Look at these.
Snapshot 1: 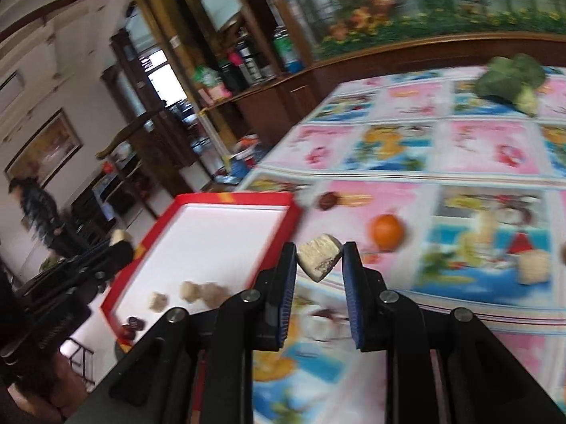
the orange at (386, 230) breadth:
3.4 cm
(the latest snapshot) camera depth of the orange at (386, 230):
20.4 cm
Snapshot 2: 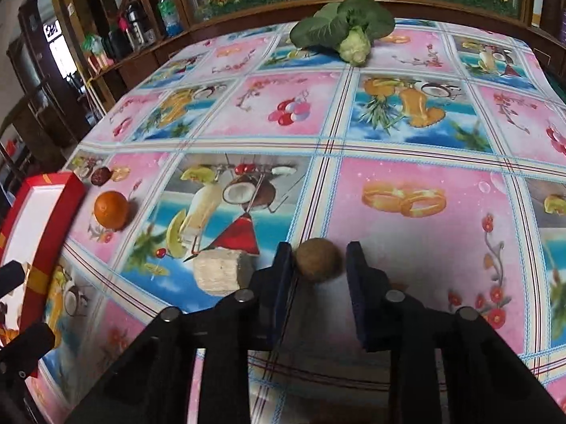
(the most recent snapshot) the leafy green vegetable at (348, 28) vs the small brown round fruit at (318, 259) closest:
the small brown round fruit
